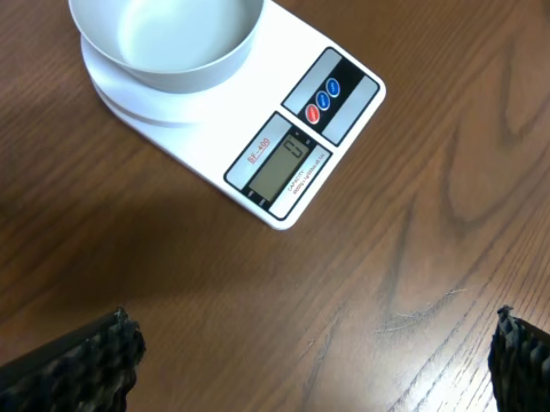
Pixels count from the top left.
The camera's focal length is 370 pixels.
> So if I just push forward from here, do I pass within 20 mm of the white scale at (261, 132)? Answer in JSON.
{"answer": false}
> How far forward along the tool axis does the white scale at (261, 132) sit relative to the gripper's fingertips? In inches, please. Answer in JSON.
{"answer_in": 8.1}
